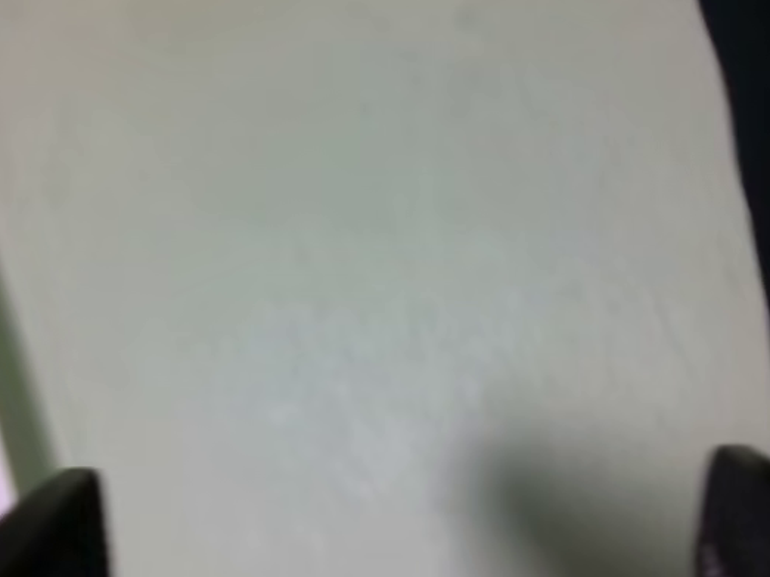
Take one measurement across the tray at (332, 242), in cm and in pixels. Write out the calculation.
Physical size ≈ 18.9 cm
Edges: (12, 301), (761, 301)
Size in pixels = 761 - 12 = 749 px
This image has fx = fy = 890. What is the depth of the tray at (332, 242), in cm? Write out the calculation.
Distance = focal length × physical size / size in pixels = 890 × 18.9 / 749 = 22.5 cm
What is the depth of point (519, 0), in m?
0.203
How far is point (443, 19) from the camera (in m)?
0.210
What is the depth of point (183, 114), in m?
0.233
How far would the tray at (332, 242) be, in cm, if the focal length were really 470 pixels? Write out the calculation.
Distance = focal length × physical size / size in pixels = 470 × 18.9 / 749 = 11.9 cm
